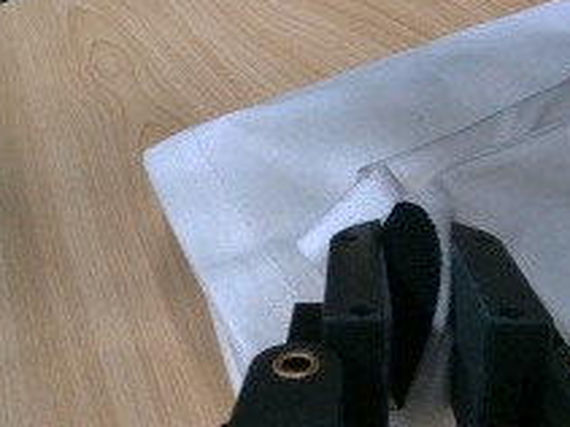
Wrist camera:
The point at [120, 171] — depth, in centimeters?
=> 25.7
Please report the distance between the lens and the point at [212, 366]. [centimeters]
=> 17.8
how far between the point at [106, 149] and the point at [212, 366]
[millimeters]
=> 131
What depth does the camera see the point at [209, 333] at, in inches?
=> 7.3
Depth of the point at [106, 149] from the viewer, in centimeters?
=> 27.0
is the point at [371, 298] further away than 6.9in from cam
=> no
